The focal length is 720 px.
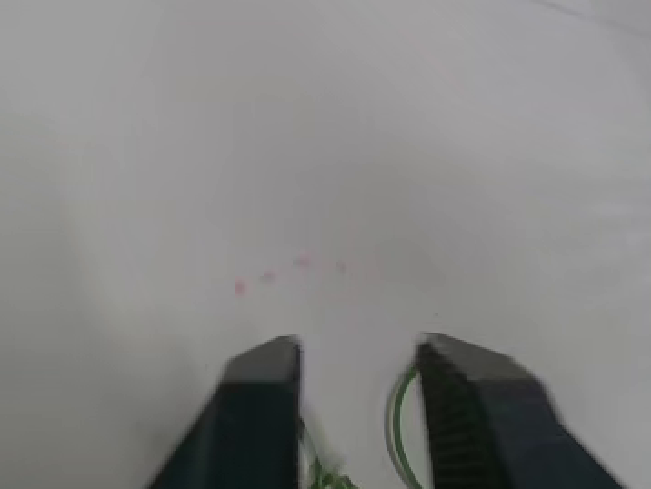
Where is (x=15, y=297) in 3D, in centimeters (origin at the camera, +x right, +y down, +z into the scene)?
(-5.7, 1.0, 13.0)

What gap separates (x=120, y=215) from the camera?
154 mm

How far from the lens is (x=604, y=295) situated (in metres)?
0.262

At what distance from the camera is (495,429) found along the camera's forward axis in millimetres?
70

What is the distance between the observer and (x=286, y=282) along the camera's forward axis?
0.172m

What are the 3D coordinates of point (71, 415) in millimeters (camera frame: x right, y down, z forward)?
(-45, 30, 124)

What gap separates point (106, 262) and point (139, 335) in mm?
17

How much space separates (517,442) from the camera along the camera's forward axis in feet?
0.224

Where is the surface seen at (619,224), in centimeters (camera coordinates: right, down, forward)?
(12.0, -0.8, 29.8)

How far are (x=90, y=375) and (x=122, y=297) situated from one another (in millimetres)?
19

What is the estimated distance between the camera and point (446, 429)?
0.084m

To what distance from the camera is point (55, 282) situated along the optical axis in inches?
5.37

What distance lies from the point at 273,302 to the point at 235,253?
1.4 cm

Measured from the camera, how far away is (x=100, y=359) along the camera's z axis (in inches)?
5.26

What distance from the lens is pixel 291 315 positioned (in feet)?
0.548
